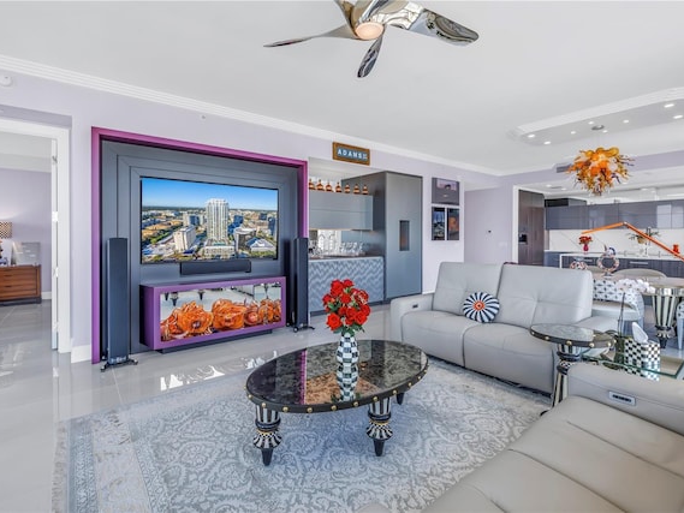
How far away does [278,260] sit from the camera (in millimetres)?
4890

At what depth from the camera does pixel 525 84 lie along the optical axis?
152 inches

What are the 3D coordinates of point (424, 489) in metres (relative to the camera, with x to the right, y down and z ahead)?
(0.40, 1.13, 1.71)

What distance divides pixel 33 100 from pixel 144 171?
108cm

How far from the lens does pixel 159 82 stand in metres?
3.60

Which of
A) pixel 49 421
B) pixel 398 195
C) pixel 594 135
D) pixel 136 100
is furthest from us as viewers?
pixel 398 195

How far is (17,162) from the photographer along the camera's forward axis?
21.4ft

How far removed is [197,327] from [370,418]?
2.61m

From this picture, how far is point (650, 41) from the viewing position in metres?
3.05

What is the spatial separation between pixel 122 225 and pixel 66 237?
502 mm

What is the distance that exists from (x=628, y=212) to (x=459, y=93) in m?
6.73

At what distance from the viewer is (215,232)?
4.30 metres

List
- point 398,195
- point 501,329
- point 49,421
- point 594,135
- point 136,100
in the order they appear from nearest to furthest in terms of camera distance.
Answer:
1. point 49,421
2. point 501,329
3. point 136,100
4. point 594,135
5. point 398,195

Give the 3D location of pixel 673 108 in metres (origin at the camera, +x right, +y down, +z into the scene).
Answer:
(3.93, -1.75, 4.31)

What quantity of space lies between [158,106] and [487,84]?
3.62 meters

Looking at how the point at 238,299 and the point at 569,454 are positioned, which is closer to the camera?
the point at 569,454

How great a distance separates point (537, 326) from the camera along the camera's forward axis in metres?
2.64

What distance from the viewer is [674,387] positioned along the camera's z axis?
1.52 m

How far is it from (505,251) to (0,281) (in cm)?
1034

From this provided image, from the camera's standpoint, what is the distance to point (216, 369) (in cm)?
330

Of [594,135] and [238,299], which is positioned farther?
[594,135]

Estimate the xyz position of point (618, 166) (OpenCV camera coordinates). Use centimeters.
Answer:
(318, -104, 416)

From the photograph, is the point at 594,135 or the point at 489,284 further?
the point at 594,135
